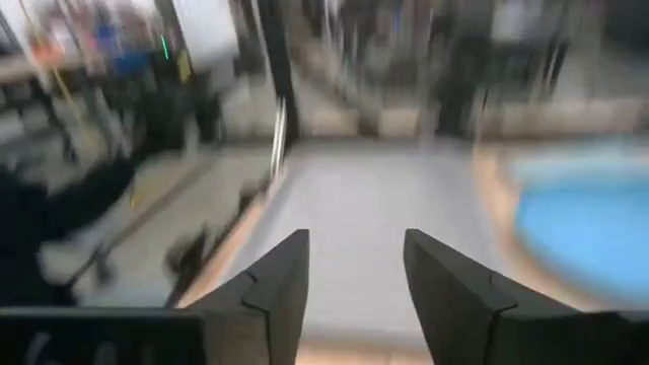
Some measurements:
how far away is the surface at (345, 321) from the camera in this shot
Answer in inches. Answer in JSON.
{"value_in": 14.6}
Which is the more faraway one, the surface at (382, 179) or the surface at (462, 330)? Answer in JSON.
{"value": "surface at (382, 179)"}
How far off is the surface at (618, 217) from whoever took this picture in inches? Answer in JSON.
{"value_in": 17.6}
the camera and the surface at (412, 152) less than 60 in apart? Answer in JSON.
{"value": true}
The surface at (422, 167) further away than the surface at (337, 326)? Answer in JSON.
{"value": true}
